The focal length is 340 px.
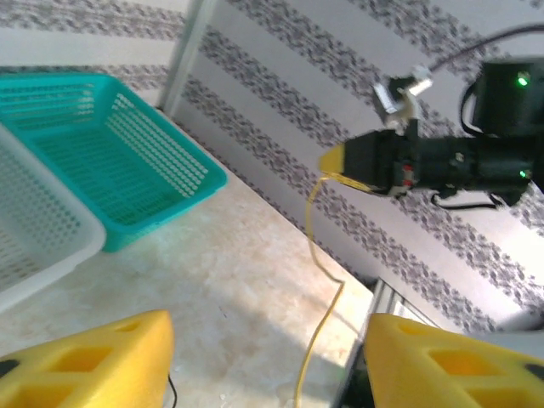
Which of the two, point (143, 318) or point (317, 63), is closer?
point (143, 318)

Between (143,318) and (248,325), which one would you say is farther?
(248,325)

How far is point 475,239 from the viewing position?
2.263 ft

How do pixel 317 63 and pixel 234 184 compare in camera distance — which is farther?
pixel 234 184

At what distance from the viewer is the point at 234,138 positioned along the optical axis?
88.0 centimetres

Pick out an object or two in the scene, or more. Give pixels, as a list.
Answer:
- yellow cable (308, 223)

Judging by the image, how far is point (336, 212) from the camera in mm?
818

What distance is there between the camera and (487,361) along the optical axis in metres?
0.07

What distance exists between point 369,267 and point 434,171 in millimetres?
540

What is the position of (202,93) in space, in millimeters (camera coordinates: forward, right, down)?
(875, -167, -298)

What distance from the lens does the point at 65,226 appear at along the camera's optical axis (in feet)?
1.41

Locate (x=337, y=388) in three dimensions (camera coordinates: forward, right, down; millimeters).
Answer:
(545, 116, 297)

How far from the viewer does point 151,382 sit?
7.9 cm

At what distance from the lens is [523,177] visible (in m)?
0.31

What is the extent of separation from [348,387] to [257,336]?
0.17 meters

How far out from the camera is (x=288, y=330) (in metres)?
0.58

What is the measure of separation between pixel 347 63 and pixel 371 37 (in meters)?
0.07

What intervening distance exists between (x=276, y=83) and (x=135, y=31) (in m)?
0.32
